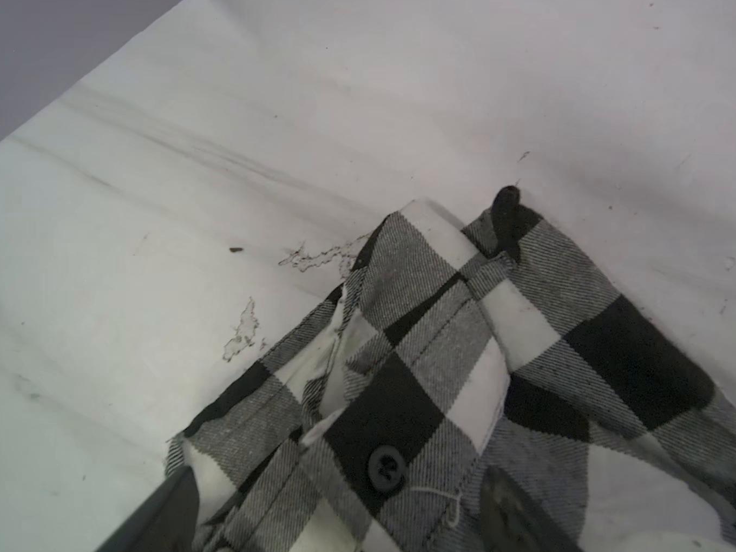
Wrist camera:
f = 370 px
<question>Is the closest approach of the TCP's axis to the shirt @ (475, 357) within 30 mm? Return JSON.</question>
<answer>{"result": false}</answer>
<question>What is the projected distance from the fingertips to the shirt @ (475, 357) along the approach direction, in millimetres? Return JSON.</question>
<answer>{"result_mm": 51}</answer>
